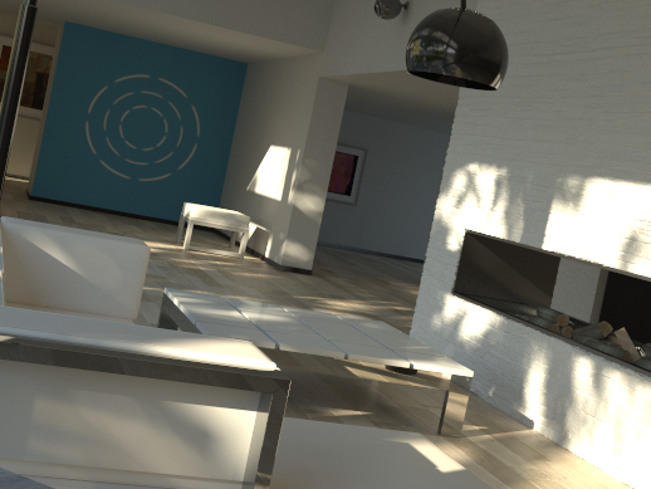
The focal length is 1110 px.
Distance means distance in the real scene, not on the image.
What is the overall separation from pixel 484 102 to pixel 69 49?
809cm

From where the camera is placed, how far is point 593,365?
5.10 metres

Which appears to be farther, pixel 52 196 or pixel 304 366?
pixel 52 196

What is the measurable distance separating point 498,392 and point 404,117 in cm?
903

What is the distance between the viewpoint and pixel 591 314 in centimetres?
907

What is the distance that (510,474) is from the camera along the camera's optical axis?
178 inches

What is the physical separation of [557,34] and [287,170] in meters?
5.77

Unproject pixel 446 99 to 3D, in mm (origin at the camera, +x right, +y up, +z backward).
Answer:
(1162, 1384, -10581)

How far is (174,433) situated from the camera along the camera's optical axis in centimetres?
224

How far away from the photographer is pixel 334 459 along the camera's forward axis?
2747 millimetres

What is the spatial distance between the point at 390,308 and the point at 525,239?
12.5 ft

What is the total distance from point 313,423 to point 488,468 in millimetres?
1670

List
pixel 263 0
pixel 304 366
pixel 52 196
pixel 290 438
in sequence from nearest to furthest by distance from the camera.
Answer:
pixel 290 438 → pixel 304 366 → pixel 263 0 → pixel 52 196

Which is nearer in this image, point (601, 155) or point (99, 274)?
point (99, 274)

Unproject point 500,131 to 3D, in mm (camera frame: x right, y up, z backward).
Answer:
(1028, 663, -6467)

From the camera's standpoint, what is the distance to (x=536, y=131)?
604 centimetres

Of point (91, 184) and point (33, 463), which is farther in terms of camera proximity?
point (91, 184)

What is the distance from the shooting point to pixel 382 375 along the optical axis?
487cm

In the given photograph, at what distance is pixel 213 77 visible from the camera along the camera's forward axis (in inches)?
556

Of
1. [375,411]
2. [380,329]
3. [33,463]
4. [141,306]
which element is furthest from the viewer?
[141,306]

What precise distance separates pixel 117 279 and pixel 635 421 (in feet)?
7.42

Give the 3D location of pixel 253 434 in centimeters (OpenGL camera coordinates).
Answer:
(-14, -38, -228)

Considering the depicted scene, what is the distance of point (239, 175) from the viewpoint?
13.6m
